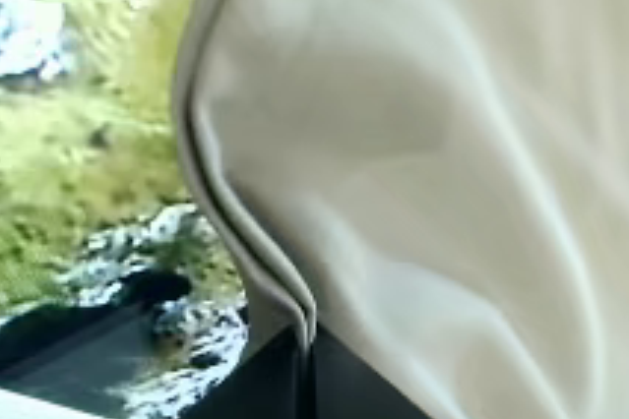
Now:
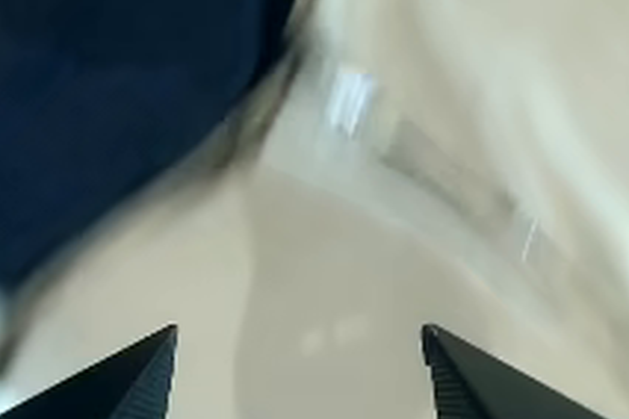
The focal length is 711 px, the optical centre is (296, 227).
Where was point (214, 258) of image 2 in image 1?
out of view
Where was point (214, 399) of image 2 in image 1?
out of view
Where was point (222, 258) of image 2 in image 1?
out of view
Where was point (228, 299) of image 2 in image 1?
out of view
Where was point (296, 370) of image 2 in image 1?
out of view
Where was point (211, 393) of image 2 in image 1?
out of view
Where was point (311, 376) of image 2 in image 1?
out of view
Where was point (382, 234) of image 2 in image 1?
out of view
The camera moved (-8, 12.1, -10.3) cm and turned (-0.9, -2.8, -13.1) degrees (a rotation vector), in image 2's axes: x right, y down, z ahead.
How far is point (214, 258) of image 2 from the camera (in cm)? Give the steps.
In image 1: out of view, so can't triangulate
Depth by eye ≈ 30.6 cm
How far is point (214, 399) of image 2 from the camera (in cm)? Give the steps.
In image 1: out of view, so can't triangulate
Depth by eye ≈ 32.6 cm
